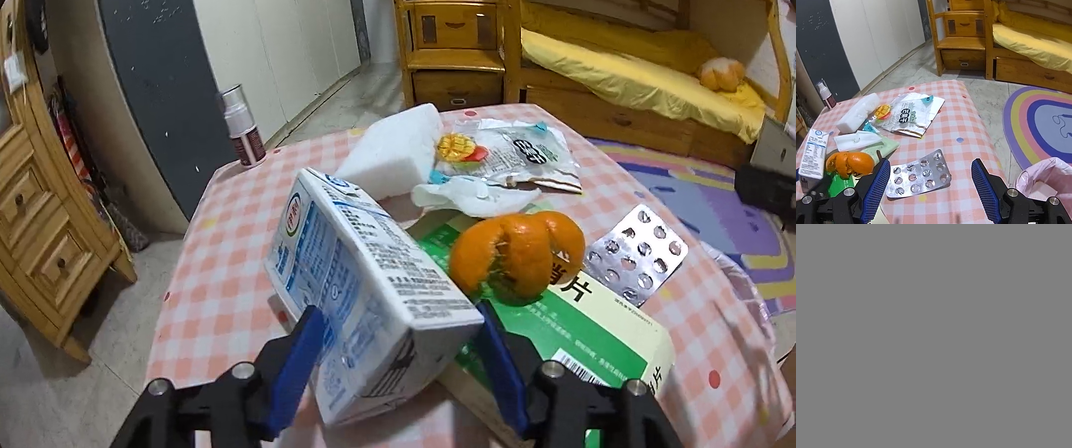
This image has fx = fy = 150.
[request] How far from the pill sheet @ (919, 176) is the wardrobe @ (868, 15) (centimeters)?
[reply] 154.1
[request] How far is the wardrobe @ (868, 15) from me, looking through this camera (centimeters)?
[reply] 117.6
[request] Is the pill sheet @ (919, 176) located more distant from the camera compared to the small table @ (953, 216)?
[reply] yes
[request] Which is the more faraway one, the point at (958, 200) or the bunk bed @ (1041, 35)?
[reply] bunk bed @ (1041, 35)
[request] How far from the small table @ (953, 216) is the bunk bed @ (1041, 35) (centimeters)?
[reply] 178.6
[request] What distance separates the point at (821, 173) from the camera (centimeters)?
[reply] 16.3
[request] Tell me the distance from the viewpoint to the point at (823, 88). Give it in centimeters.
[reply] 37.0
